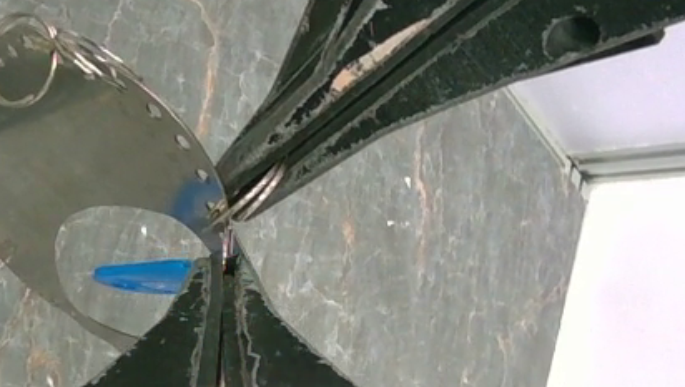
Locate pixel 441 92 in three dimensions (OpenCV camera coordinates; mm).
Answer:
(18, -19, 141)

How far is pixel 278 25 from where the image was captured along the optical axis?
56.0 centimetres

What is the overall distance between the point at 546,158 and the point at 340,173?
360 mm

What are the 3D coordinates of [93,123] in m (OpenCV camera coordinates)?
(-0.056, -0.016, 0.155)

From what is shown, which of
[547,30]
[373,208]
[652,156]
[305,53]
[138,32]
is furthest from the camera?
[652,156]

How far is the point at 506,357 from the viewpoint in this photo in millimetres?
777

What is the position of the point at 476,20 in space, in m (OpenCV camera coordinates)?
(0.023, -0.031, 0.133)

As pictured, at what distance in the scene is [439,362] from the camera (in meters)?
0.689

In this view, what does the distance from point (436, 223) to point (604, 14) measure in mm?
578

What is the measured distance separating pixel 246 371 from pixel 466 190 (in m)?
0.669

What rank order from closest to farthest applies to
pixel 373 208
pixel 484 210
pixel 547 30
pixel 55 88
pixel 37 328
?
pixel 547 30
pixel 55 88
pixel 37 328
pixel 373 208
pixel 484 210

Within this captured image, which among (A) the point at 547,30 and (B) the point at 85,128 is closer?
(A) the point at 547,30

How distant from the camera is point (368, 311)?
61.5cm

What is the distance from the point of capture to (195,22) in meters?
0.498

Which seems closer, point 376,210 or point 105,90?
point 105,90

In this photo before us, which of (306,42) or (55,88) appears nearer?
(55,88)

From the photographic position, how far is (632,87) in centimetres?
86.6

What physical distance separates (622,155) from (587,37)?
885 millimetres

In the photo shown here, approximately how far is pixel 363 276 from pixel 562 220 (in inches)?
14.47

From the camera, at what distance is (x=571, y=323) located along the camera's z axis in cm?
88.4

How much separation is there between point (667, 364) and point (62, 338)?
649 mm

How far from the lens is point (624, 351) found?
2.769 ft

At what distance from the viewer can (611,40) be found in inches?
5.03
